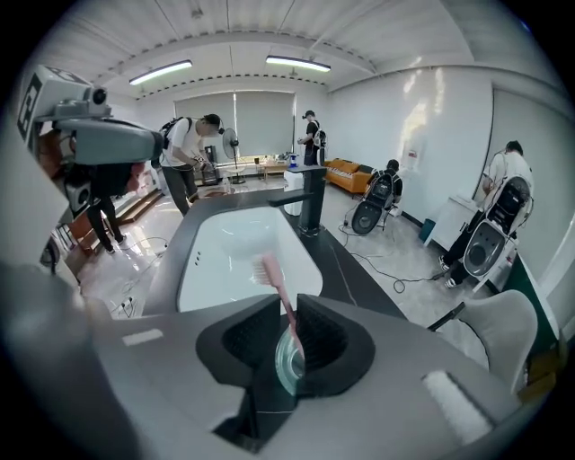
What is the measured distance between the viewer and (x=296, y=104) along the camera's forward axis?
3010 mm

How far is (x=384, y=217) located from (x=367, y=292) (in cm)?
206.6

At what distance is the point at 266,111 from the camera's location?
3.006m

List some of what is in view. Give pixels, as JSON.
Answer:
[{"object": "round clear cup", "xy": [288, 361]}]

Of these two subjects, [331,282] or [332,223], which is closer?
[331,282]

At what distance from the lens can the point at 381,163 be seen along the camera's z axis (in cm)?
229.1

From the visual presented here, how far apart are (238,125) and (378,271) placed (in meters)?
4.352

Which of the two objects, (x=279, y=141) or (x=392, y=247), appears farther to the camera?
(x=279, y=141)

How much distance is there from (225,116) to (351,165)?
3.485 m

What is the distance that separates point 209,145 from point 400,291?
190.28 inches

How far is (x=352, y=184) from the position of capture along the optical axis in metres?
2.456

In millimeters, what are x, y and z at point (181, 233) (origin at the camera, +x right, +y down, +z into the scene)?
(-361, 19, 385)

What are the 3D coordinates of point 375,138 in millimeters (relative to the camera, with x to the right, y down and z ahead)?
(1782, -1844, 2236)

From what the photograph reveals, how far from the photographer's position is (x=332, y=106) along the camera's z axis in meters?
2.964

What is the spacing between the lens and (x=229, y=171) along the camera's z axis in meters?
2.867

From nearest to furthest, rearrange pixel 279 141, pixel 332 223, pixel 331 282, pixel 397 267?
pixel 331 282
pixel 397 267
pixel 332 223
pixel 279 141

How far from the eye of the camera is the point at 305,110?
3.154 meters

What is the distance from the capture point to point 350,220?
6.389 ft
